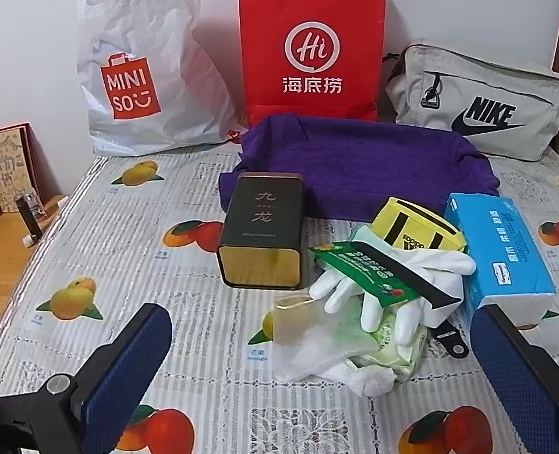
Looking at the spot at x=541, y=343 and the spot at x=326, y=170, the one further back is the spot at x=326, y=170.
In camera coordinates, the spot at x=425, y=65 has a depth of 531 millimetres.
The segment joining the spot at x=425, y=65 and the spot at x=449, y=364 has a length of 485 millimetres.
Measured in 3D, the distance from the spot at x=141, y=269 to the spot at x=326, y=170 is 289 millimetres.
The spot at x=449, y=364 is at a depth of 280 millimetres.
